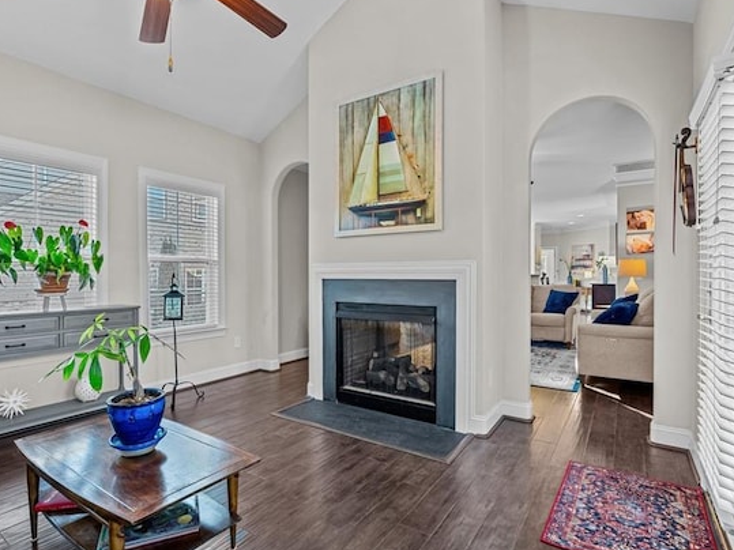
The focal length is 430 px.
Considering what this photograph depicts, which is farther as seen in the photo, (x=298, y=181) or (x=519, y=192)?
(x=298, y=181)

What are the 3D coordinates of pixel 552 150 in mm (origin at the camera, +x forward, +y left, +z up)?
(5905, -2454, 1662)

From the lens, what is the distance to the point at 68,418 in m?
3.40

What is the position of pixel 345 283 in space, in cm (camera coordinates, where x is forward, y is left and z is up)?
(396, 21, -8)

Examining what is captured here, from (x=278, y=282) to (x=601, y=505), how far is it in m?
4.26

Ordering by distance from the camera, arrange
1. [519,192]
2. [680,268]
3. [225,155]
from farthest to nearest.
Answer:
[225,155] > [519,192] > [680,268]

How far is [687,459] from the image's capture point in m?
2.95

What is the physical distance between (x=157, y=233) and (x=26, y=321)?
155cm

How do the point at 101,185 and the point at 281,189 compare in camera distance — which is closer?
the point at 101,185

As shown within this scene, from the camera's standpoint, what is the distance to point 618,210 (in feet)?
23.2

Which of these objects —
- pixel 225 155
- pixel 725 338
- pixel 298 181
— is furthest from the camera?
pixel 298 181

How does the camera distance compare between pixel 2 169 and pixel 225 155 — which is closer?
pixel 2 169

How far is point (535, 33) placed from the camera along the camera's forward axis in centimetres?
361

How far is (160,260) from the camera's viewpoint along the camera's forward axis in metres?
4.34

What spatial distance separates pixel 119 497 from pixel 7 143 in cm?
310

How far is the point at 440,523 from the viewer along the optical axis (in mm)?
2144

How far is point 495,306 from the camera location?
3.59 meters

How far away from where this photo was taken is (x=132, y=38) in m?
3.43

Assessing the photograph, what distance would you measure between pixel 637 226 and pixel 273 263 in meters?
5.64

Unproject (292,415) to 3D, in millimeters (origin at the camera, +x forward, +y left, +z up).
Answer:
(3671, 642, -1197)

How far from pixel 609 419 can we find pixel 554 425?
516 mm

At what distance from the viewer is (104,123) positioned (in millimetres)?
3833

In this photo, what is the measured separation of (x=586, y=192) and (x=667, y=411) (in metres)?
6.79
